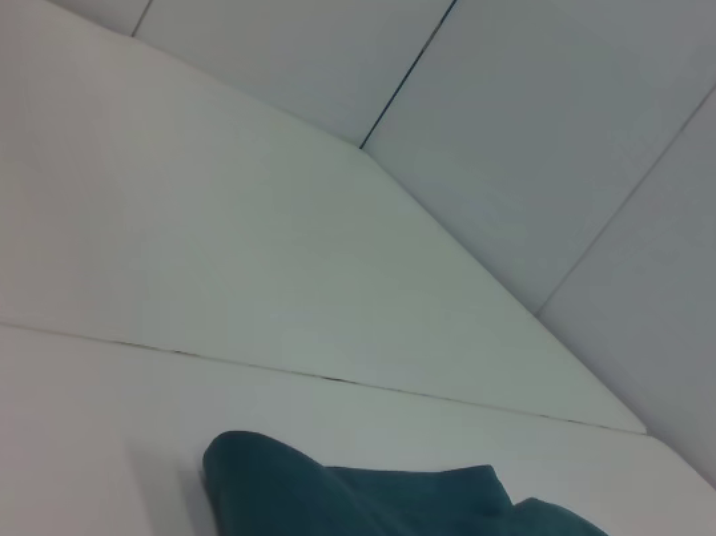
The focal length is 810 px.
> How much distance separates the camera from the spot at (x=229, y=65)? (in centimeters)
100
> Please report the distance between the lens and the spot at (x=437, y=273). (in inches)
33
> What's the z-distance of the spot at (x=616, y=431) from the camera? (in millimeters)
743
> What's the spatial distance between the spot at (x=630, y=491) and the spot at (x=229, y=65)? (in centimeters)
67
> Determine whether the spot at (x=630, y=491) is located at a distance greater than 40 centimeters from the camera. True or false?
true
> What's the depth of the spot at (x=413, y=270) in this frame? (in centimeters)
80
